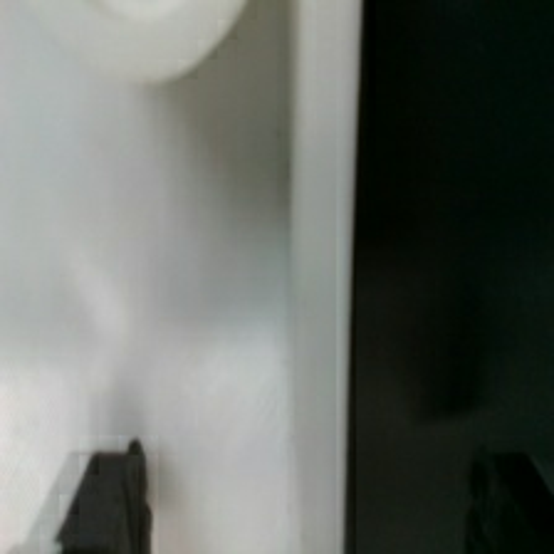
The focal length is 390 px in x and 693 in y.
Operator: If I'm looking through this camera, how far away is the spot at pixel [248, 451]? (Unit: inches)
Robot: 3.5 in
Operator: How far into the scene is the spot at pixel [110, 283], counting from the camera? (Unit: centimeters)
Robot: 7.9 cm
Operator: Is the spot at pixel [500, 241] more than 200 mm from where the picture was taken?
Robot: No
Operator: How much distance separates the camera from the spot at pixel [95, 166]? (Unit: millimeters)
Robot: 74 mm
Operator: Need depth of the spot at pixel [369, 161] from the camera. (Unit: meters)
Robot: 0.070 m
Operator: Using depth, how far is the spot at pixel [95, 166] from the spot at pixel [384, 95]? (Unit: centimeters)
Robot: 5.4 cm
